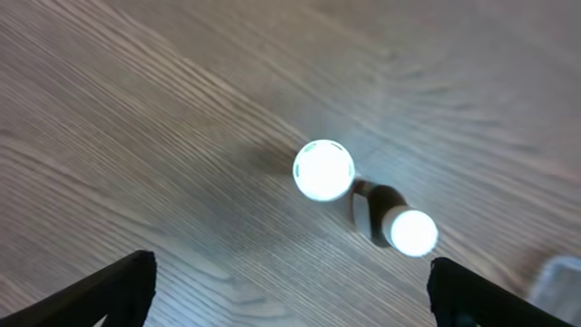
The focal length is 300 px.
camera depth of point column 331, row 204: 30.0 centimeters
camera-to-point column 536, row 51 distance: 30.0 centimeters
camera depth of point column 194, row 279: 29.9 centimeters
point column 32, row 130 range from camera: 29.4 centimeters
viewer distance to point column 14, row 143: 29.4 centimeters
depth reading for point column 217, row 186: 29.8 centimeters
